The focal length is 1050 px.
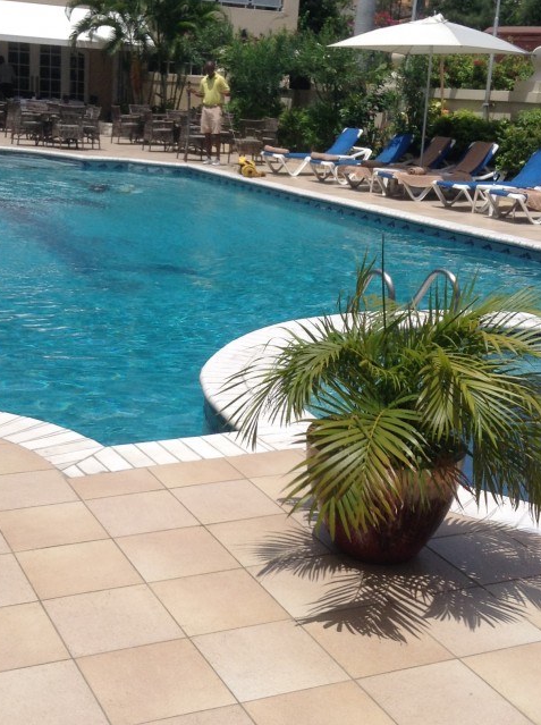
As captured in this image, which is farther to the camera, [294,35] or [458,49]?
[294,35]

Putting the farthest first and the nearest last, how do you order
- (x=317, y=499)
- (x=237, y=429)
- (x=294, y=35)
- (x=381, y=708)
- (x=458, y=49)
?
(x=294, y=35) > (x=458, y=49) > (x=237, y=429) > (x=317, y=499) > (x=381, y=708)

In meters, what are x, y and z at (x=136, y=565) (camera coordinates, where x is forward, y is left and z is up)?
(4.08, 0.52, -0.80)

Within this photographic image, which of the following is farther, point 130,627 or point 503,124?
point 503,124

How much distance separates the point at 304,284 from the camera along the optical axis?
11275mm

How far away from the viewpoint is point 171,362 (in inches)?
327

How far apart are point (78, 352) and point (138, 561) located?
4.47 meters

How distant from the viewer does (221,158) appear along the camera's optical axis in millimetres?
21989

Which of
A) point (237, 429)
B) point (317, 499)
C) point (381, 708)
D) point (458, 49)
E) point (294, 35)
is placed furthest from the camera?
point (294, 35)

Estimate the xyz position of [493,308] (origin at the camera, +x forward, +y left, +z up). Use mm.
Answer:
(4242, -893, 218)

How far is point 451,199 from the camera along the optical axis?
16759 millimetres

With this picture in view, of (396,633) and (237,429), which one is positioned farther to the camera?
(237,429)

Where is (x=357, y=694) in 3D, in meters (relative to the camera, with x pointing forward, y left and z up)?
(3.35, -0.28, -1.06)

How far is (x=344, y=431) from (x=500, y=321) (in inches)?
37.8

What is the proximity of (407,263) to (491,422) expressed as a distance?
28.7 ft

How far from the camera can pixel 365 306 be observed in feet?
14.8

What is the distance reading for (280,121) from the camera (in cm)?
2226

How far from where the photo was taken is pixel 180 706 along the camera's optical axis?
3.20 metres

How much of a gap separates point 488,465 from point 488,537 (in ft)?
2.74

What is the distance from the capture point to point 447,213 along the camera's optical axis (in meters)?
15.2

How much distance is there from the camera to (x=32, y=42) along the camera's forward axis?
897 inches

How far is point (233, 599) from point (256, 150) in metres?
17.6

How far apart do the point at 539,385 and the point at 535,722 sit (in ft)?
4.39
